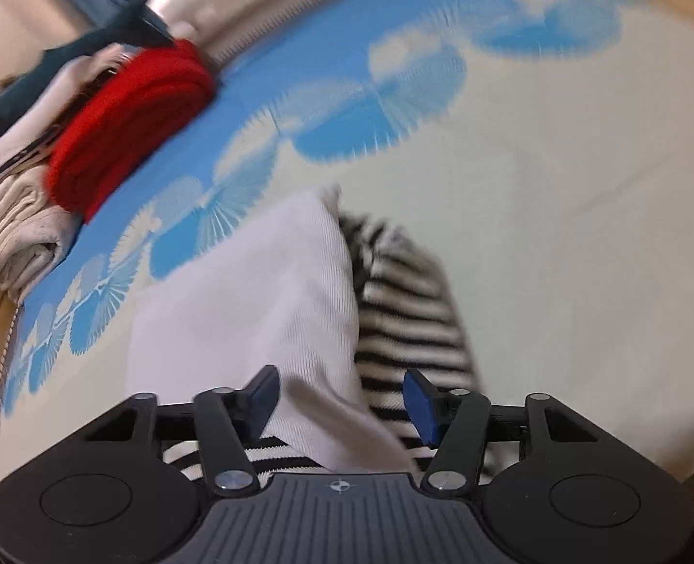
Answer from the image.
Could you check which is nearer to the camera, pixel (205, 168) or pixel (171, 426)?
Pixel (171, 426).
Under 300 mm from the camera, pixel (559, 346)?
Yes.
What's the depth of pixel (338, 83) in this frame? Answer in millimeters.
Approximately 515 mm.
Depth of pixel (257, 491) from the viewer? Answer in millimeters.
Approximately 55 mm.
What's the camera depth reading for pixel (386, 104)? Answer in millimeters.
Approximately 414 mm.
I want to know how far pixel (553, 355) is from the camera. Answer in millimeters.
Approximately 188 mm.
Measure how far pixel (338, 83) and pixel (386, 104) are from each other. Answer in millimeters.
Approximately 151 mm.
